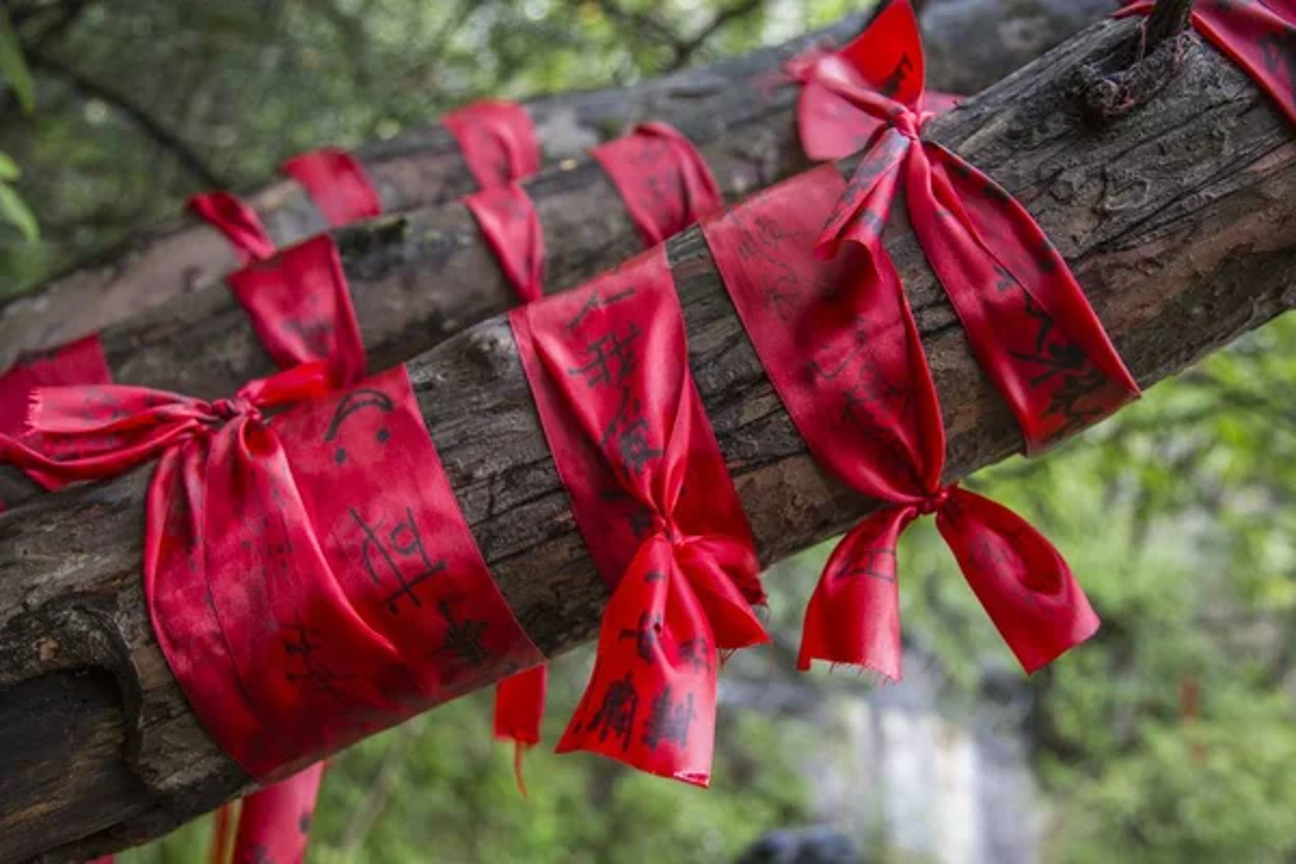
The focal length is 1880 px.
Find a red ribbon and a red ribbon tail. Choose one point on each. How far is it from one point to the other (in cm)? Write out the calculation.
Red ribbon: pixel (644, 515), depth ≈ 89.6 cm
Red ribbon tail: pixel (651, 675), depth ≈ 86.7 cm
Offset across the image ≈ 7.3 cm
Depth offset = 89.6 - 86.7 = 2.9 cm
Straight-line distance = √(offset across the image² + depth offset²) = √(7.3² + 2.9²) = 7.9 cm
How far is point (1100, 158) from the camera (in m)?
0.893
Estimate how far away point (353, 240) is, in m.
1.268
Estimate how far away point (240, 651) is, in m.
0.892
